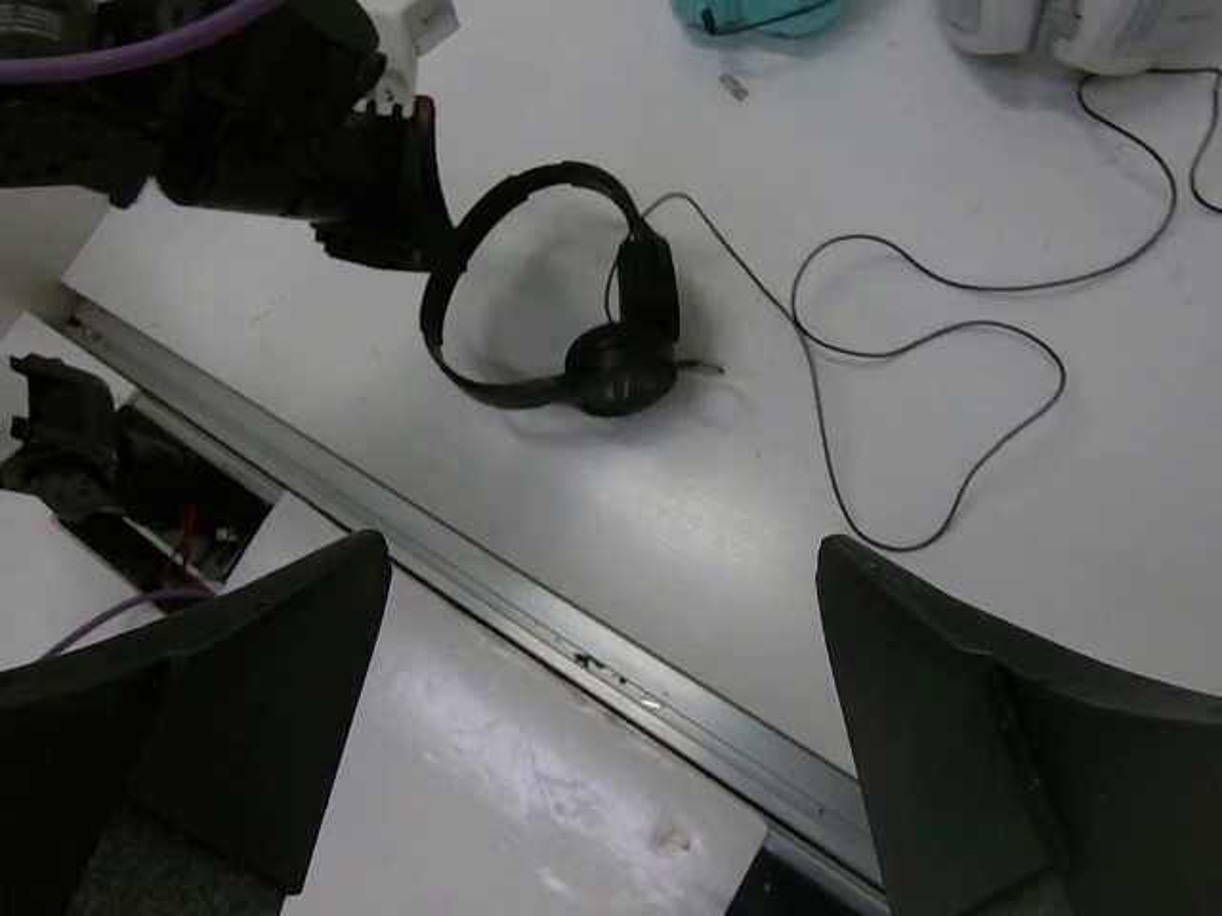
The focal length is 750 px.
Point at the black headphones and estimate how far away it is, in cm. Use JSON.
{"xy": [621, 371], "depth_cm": 42.9}
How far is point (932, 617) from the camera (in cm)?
9.7
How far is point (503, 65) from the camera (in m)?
0.631
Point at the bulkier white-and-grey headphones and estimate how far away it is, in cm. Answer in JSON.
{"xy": [1096, 37], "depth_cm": 41.5}
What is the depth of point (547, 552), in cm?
49.0
